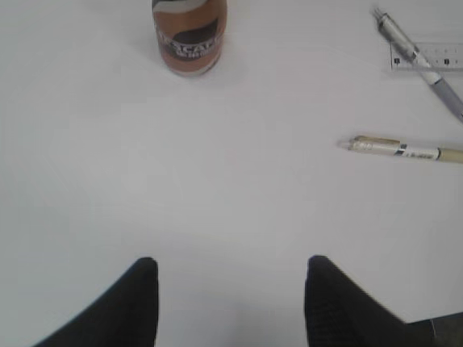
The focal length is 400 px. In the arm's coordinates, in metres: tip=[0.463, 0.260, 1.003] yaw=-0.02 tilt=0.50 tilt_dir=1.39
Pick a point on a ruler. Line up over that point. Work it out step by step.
Ruler: at (450, 56)
Going straight down, the gripper lands at: (205, 247)
Gap right in the image ≈ 0.234 m
Gap up in the image ≈ 0.186 m
Image right, in the arm's axes = (cos(yaw), sin(yaw)) = (cos(-0.02), sin(-0.02)) = (1.000, -0.020)
Image up, in the arm's axes = (-sin(yaw), cos(yaw)) = (0.020, 1.000)
Move = gap right · image right + gap up · image up = 0.234 · (1.000, -0.020) + 0.186 · (0.020, 1.000) = (0.238, 0.181) m
New position = tip + move = (0.463, 0.260) + (0.238, 0.181) = (0.701, 0.441) m
Length of the move = √(0.238² + 0.181²) = 0.299 m
Already lined up (within 0.02 m)? 0.299 ≥ 0.02, so no
